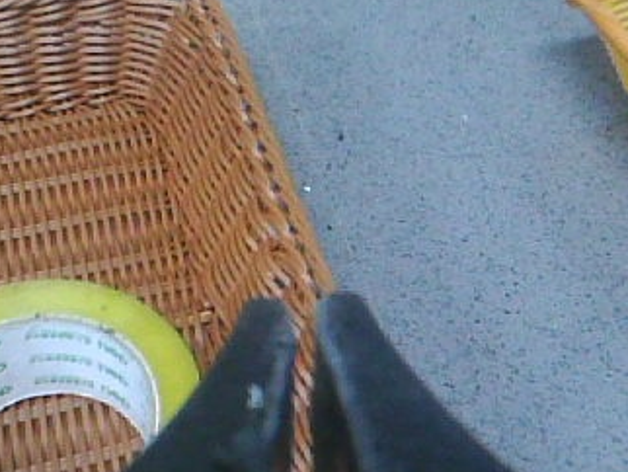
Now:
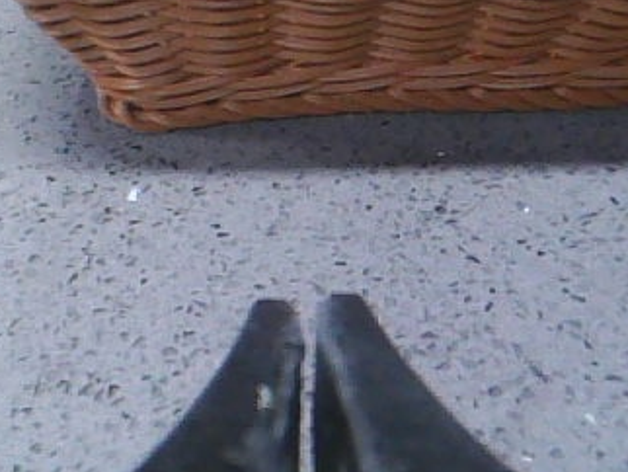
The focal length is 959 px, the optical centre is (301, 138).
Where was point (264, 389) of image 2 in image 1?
on the gripper
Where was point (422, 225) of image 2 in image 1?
out of view
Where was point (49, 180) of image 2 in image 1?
out of view
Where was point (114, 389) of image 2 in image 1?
out of view
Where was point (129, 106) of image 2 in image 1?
out of view
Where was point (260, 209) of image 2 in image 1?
out of view
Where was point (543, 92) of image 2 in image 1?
out of view
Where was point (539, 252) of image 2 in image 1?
out of view
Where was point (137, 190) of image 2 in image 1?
out of view
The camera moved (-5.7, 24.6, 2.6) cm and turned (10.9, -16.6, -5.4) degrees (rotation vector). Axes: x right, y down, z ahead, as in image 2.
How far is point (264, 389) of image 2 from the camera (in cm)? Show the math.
In image 1: it moves with the camera, so can't triangulate
Depth by eye: about 8.7 cm
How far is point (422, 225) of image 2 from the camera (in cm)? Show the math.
In image 1: out of view, so can't triangulate
Depth by eye: about 20.9 cm
